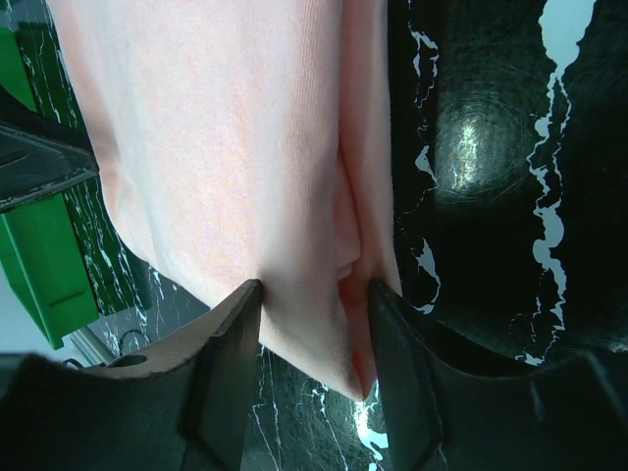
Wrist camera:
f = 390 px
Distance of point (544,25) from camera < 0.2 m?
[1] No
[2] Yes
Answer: [2] Yes
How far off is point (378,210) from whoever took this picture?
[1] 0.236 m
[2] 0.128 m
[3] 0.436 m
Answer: [2] 0.128 m
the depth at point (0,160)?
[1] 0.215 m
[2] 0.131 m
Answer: [1] 0.215 m
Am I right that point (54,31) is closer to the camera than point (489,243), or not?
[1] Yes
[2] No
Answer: [2] No
